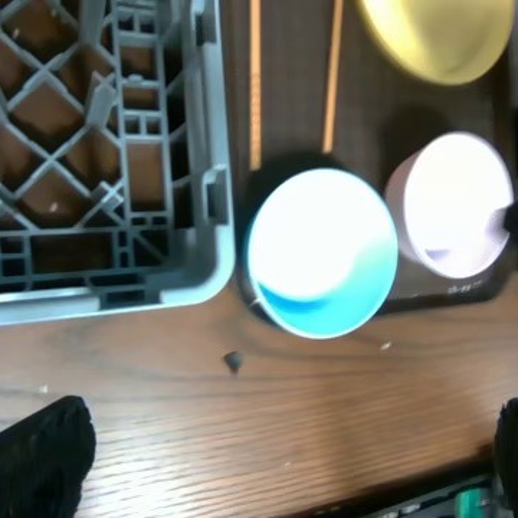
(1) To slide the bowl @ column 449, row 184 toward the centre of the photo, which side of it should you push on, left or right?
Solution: right
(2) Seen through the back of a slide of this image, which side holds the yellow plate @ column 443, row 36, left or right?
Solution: left
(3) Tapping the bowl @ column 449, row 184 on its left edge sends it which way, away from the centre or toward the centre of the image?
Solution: away from the centre
